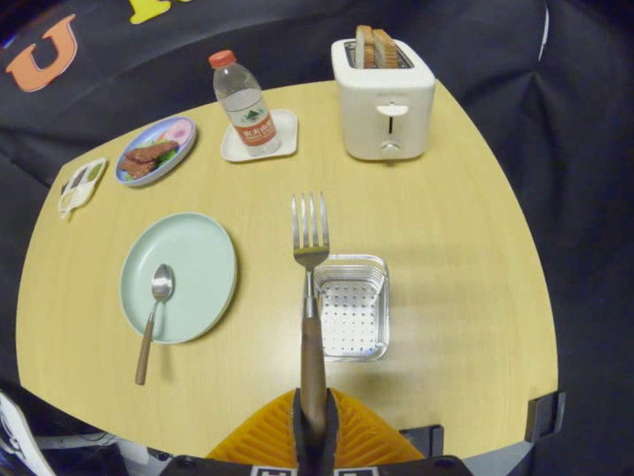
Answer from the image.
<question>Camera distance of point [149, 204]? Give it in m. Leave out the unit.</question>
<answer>0.46</answer>
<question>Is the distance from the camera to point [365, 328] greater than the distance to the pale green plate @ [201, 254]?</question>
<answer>no</answer>
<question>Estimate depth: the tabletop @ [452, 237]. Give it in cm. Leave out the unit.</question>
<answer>34</answer>
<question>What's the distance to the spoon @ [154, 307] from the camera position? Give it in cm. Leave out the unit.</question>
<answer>33</answer>
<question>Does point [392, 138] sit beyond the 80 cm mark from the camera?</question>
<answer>no</answer>
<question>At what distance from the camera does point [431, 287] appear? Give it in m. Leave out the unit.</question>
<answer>0.31</answer>
